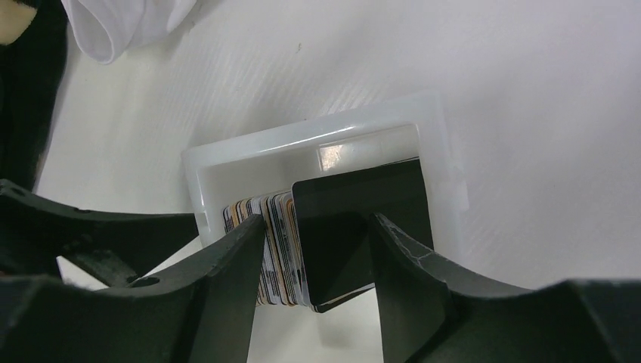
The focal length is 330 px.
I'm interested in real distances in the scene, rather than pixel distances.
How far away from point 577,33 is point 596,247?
0.105 meters

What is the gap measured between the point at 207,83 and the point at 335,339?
0.683 feet

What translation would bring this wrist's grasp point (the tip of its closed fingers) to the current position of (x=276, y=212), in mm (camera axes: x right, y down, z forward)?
(-18, -3, 1)

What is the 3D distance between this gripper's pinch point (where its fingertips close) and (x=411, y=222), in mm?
48

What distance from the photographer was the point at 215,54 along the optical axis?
0.232 meters

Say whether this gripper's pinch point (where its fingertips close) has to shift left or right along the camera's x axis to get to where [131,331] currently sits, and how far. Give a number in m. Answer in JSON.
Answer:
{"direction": "left", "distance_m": 0.028}

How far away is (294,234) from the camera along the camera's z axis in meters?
0.145

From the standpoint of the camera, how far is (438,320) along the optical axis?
64 mm

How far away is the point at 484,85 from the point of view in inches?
6.74

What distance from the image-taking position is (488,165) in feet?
0.581

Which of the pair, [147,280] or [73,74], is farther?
[73,74]

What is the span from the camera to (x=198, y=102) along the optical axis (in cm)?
24.5

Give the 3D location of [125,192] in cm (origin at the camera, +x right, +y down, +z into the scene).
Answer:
(-17.4, 0.9, 29.3)

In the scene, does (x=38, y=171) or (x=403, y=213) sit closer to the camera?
(x=403, y=213)

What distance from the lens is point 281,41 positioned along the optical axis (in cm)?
21.1

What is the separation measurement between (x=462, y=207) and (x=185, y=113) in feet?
0.680

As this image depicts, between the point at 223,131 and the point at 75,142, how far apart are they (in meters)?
0.176

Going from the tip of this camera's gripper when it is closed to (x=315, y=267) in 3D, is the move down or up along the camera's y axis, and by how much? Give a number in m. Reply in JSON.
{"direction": "down", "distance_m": 0.020}

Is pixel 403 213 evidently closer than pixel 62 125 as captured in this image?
Yes

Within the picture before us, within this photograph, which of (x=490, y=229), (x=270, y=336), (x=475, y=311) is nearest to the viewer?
(x=475, y=311)

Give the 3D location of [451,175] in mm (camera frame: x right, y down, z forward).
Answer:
(75, -4, 185)

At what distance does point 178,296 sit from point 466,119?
16.7 centimetres

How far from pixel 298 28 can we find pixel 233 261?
16.2 centimetres

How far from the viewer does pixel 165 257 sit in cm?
23.6

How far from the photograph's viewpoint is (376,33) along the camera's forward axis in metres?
0.187

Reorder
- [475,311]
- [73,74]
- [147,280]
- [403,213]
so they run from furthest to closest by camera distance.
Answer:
[73,74], [403,213], [147,280], [475,311]

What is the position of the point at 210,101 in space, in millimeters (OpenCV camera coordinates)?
(-80, -60, 240)
